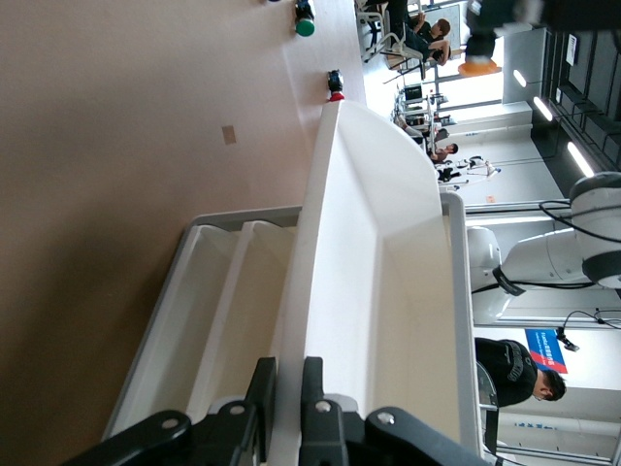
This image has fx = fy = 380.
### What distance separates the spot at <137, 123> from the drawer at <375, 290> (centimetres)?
I get 27.5 centimetres.

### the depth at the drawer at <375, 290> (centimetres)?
Somewhere near 32.1 centimetres.

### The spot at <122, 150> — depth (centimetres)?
Its depth is about 34.4 centimetres.

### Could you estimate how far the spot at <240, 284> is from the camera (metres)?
The depth is 0.349 metres.

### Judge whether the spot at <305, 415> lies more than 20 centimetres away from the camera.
no

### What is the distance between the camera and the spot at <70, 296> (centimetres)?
Depth: 29.0 centimetres.

